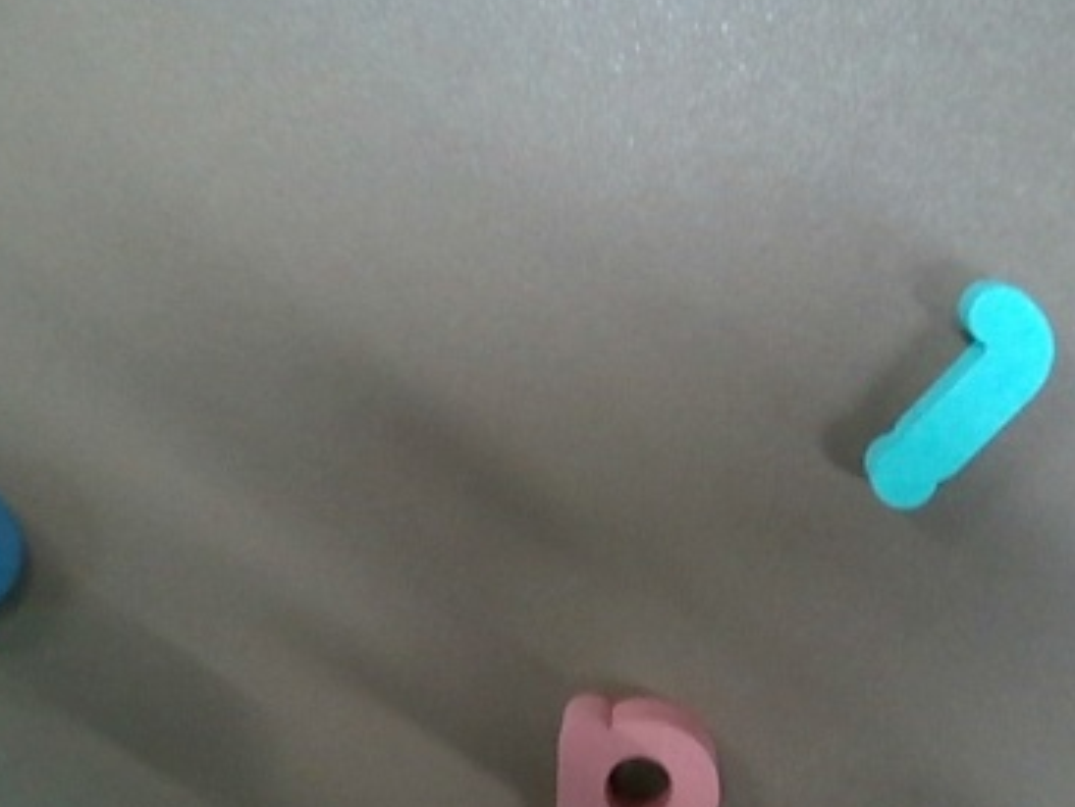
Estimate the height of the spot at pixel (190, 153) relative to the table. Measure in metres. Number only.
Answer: 0.000
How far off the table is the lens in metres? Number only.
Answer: 0.162
